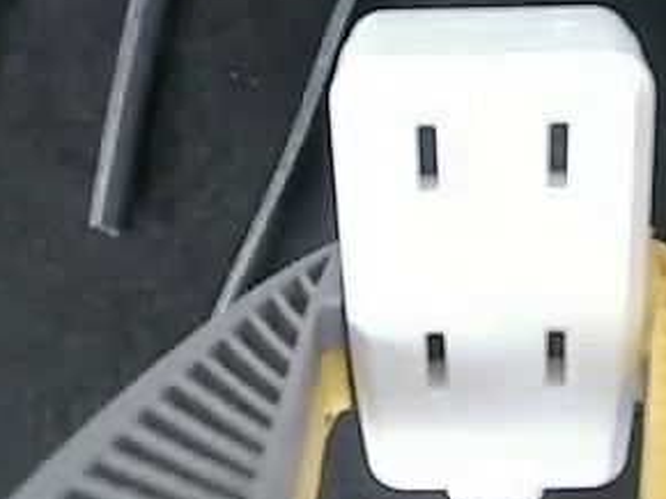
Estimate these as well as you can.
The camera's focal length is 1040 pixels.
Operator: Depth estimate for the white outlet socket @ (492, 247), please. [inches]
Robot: 4.2 in.
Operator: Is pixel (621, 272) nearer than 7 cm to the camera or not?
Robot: No.
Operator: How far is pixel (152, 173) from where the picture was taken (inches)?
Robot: 5.7 in.
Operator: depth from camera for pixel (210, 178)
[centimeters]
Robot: 14.4 cm.
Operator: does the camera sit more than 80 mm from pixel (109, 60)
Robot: Yes.
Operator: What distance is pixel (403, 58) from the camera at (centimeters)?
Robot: 10.1 cm.
